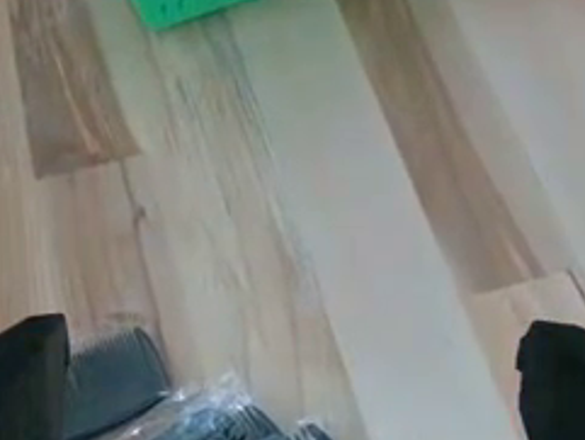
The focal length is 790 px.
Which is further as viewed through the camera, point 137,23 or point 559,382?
point 137,23

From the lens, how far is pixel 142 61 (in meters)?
0.308

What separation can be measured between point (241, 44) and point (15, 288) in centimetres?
12.9

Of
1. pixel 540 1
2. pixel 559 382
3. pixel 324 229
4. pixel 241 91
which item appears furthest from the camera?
pixel 540 1

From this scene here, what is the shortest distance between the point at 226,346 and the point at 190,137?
0.269 ft

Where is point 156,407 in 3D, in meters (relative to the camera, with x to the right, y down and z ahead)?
(-0.044, 0.059, 0.247)

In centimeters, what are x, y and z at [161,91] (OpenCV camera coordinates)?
(-5.1, -5.0, 30.3)

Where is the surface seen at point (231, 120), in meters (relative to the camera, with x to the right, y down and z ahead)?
(-0.024, -0.038, 0.297)

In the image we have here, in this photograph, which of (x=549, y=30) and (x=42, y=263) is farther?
(x=549, y=30)

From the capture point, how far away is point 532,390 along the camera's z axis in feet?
0.345

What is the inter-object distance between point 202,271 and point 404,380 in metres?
0.075

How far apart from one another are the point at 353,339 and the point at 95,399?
0.279 ft

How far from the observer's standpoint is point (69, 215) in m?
0.277

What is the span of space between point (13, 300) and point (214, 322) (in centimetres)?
7.0

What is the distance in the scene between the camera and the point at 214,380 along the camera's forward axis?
25.2 centimetres

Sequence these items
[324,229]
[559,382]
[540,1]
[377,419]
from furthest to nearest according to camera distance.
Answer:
[540,1] > [324,229] > [377,419] > [559,382]

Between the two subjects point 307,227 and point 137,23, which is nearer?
point 307,227

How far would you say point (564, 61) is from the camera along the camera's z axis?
0.313 m

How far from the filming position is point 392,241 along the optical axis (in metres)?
0.276

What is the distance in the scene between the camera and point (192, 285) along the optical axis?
0.876 ft

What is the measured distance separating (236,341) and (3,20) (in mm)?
169

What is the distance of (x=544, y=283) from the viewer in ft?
0.890

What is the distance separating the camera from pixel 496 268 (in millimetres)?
273
